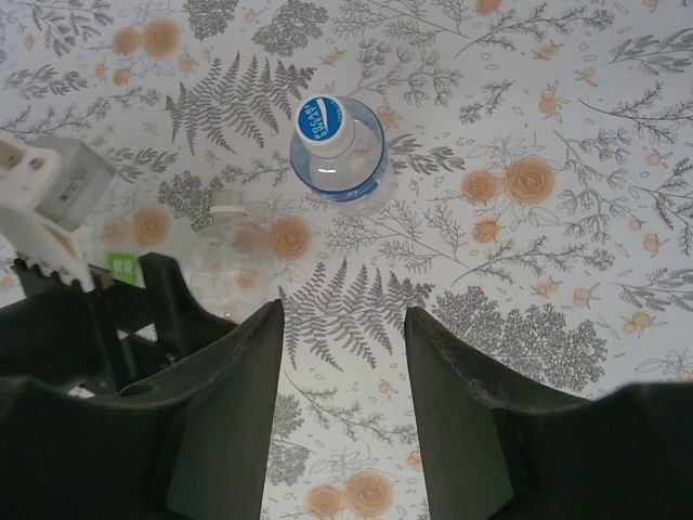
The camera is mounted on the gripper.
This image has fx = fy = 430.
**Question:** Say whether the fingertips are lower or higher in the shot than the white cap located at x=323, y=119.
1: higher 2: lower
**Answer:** 2: lower

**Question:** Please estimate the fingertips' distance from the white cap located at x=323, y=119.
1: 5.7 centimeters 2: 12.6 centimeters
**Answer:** 2: 12.6 centimeters

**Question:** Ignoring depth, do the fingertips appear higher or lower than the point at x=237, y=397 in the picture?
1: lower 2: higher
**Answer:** 2: higher

